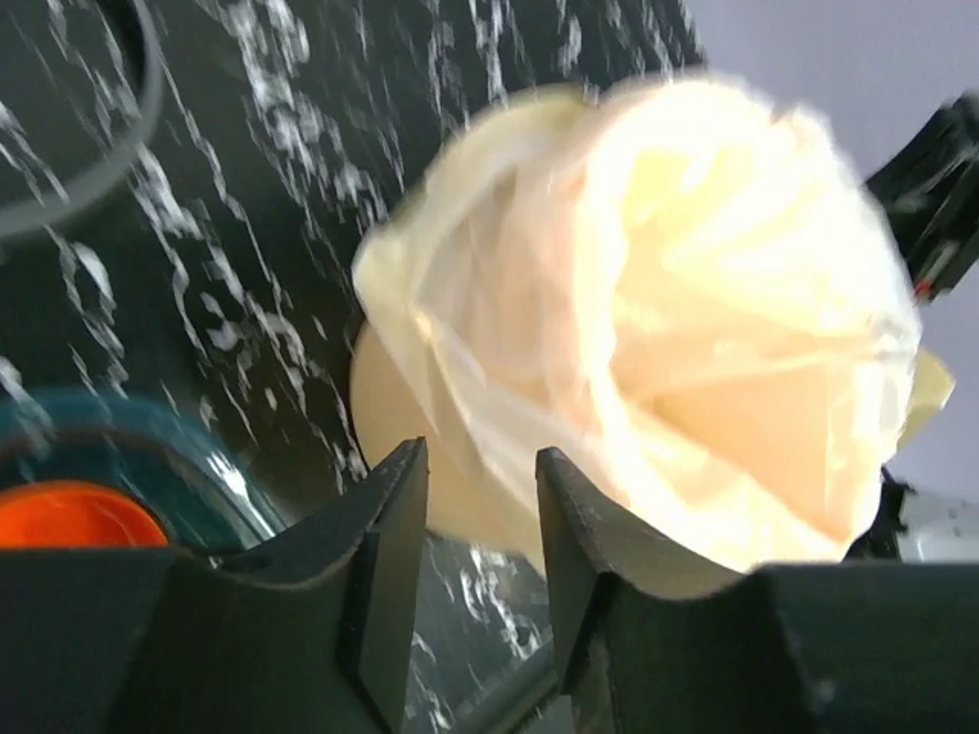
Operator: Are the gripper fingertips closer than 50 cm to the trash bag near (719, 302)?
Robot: yes
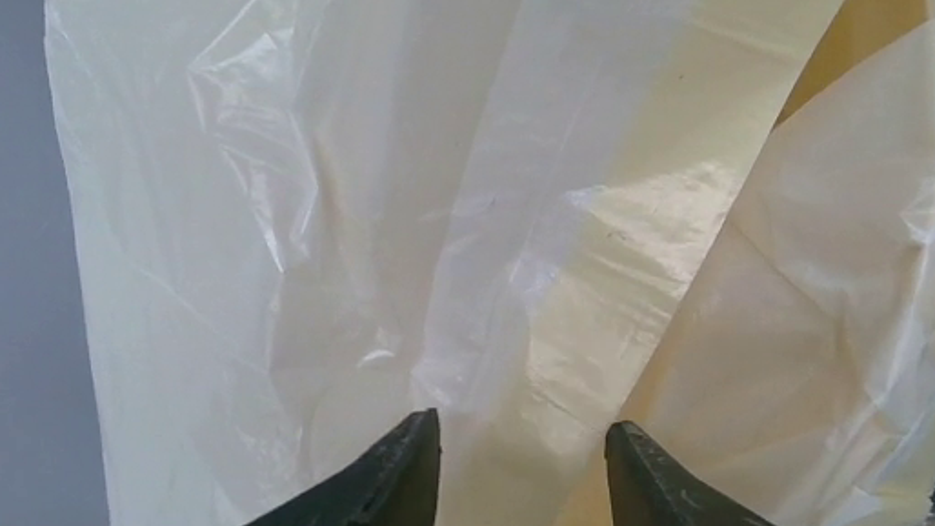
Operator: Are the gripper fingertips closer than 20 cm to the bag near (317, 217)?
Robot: yes
